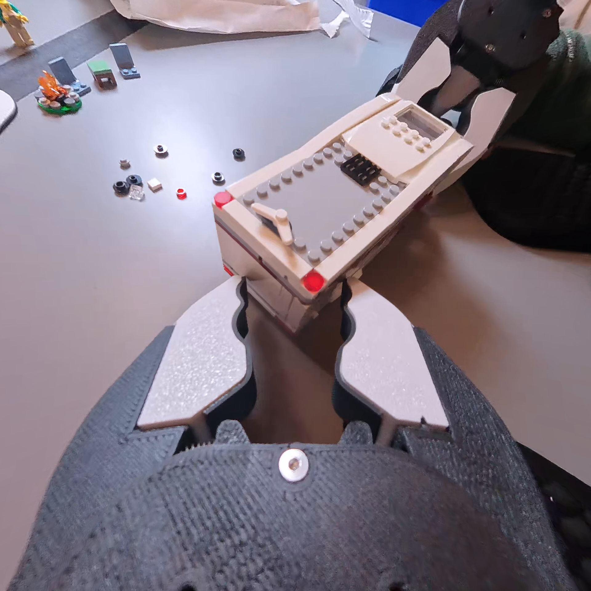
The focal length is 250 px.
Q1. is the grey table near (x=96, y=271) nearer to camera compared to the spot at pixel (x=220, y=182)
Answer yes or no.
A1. Yes

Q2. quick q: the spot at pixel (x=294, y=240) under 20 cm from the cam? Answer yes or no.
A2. Yes

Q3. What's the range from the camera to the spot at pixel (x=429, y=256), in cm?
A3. Its depth is about 21 cm.

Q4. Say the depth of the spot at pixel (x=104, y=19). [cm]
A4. About 29 cm.

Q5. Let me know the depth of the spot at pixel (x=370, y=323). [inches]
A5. That's 4 in.

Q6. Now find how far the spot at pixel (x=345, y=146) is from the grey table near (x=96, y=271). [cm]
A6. Estimated: 17 cm.

